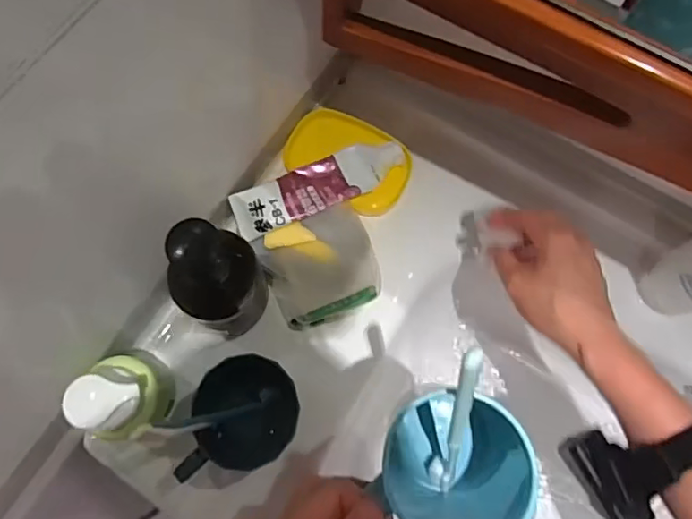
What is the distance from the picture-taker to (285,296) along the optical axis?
1.867 feet

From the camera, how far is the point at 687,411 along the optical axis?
39.6cm

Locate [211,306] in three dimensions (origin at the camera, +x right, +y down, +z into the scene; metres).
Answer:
(-0.112, 0.037, 0.456)

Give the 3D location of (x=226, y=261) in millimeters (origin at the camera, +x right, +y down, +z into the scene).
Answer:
(-96, 0, 433)

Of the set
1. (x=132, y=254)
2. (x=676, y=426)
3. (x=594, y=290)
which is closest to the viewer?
(x=676, y=426)

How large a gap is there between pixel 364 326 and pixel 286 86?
10.03 inches

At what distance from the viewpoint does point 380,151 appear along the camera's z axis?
22.79 inches

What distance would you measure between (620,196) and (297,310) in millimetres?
352

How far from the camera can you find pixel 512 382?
70.3cm

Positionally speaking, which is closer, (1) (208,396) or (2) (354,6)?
(2) (354,6)

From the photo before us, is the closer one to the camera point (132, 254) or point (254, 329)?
point (132, 254)

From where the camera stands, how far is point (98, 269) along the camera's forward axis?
1.580 ft

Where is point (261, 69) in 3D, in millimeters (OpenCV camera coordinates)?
(-79, -178, 491)

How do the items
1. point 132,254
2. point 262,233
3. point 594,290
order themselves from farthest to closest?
point 262,233, point 132,254, point 594,290

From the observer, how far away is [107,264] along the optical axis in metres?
0.486

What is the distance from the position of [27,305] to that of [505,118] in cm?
50.2

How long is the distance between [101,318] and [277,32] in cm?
30.3

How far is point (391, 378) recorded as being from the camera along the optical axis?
58.5cm

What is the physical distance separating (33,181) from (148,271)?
0.142 m

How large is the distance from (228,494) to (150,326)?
17.1 centimetres

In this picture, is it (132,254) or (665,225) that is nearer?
(132,254)

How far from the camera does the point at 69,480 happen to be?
1.188m

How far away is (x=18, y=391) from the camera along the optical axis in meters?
0.451
